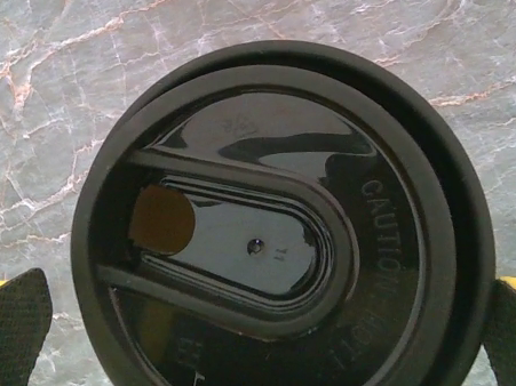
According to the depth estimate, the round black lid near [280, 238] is 4 in from the camera.
